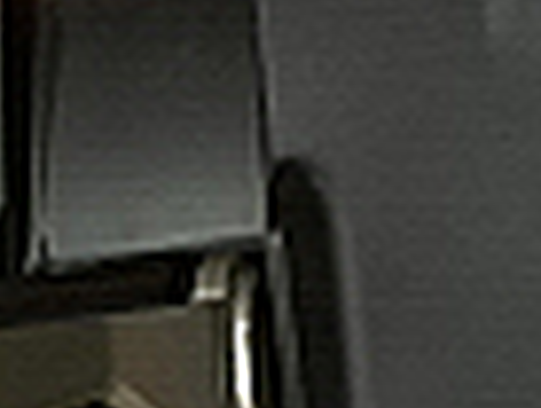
Q1. Depth of pixel (168, 43) from the viewer? Round it.
A1. 0.50 meters

Q2. Taking pixel (294, 255) as the closer one, how much farther is pixel (66, 231)? Round it.
A2. 0.08 meters

Q3. Looking at this photo, what's the depth of pixel (145, 388)? Round it.
A3. 0.27 meters

Q4. Distance of pixel (113, 317) from the lens? Round it.
A4. 0.26 meters

Q5. Pixel (192, 286) — depth? Round it.
A5. 0.34 meters

Q6. Between pixel (145, 388) and pixel (294, 255), how far is it? Round it.
A6. 0.15 meters

Q7. Is pixel (341, 341) less than 0.64 meters from the camera? True or false?
A7. True

Q8. How far apart, point to point, are pixel (341, 341) and pixel (168, 43)? Round it.
A8. 0.25 meters

